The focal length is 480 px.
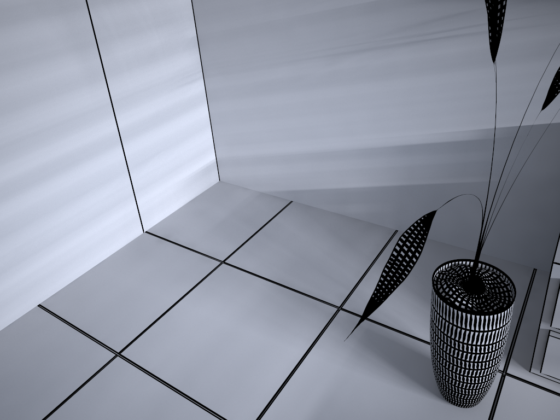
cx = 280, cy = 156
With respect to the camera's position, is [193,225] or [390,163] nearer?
[390,163]

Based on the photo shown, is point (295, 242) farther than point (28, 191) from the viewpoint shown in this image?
Yes

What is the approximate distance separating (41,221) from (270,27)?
1316 mm

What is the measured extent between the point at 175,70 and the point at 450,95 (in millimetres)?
1346

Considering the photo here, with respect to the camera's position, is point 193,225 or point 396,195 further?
point 193,225

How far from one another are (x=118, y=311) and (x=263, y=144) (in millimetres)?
1097

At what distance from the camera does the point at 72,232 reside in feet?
7.00

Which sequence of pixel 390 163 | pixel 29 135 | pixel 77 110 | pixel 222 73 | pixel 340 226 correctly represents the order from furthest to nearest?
1. pixel 222 73
2. pixel 340 226
3. pixel 390 163
4. pixel 77 110
5. pixel 29 135

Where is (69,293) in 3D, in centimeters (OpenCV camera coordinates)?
(-92, 60, 211)

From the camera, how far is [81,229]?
7.12ft

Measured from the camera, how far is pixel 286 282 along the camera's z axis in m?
2.06

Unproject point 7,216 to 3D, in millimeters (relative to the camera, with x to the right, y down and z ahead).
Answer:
(-1061, 235, 1876)

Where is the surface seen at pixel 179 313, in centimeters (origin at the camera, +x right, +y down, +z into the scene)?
(-41, 63, 195)

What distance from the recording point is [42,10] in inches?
72.5

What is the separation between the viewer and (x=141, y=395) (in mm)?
1613

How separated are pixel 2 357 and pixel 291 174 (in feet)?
4.90

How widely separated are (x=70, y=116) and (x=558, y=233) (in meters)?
2.03

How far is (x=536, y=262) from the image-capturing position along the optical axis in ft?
6.55

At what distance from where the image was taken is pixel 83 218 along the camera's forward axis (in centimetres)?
217

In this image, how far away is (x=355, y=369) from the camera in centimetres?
164

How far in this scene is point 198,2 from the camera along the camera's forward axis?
2445mm

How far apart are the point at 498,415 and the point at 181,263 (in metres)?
1.39

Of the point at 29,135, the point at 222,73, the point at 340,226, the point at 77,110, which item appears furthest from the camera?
the point at 222,73
